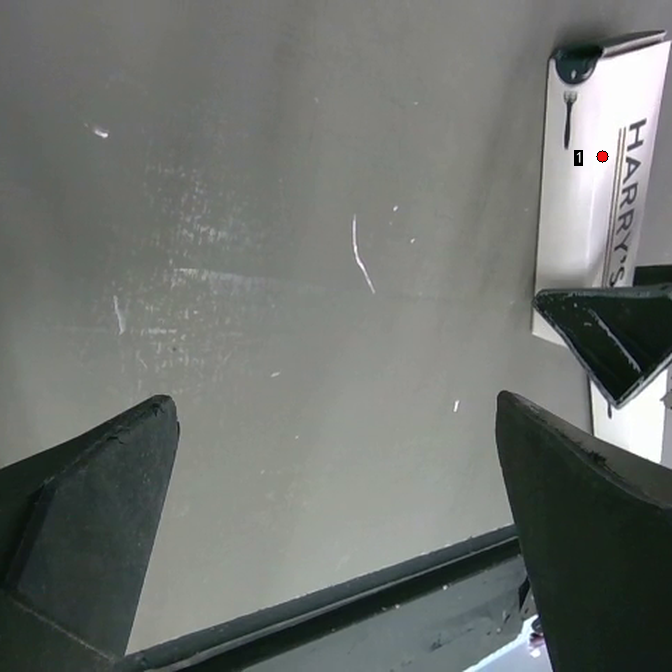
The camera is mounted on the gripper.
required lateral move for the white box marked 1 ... right
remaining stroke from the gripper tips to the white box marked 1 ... 169 millimetres
